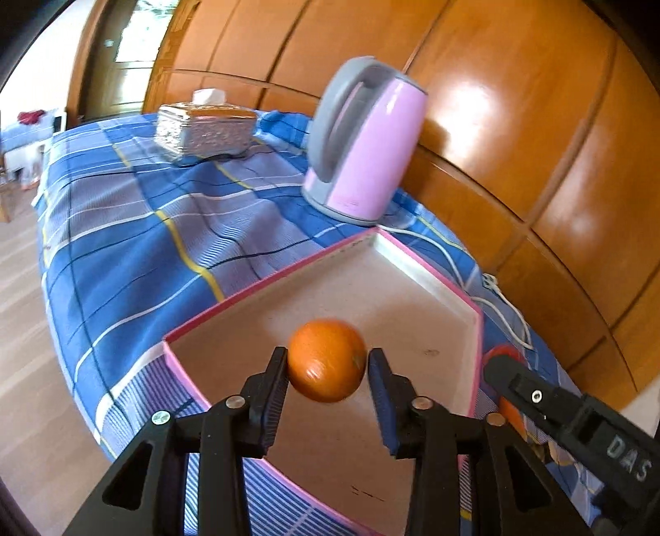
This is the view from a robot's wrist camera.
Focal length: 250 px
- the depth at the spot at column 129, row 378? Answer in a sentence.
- The range from the camera to the spot at column 129, row 378 is 10.9 cm.
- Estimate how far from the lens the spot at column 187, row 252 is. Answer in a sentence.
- The z-distance from the camera to the spot at column 187, row 252 is 20.2 cm.
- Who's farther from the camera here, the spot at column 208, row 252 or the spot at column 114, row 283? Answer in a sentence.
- Between the spot at column 208, row 252 and the spot at column 114, row 283, the greater distance from the camera belongs to the spot at column 208, row 252.
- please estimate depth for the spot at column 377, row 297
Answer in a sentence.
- The camera's distance to the spot at column 377, row 297 comes out to 26.7 cm.
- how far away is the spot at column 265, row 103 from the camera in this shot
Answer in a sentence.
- The spot at column 265, row 103 appears at a camera distance of 58.5 cm.
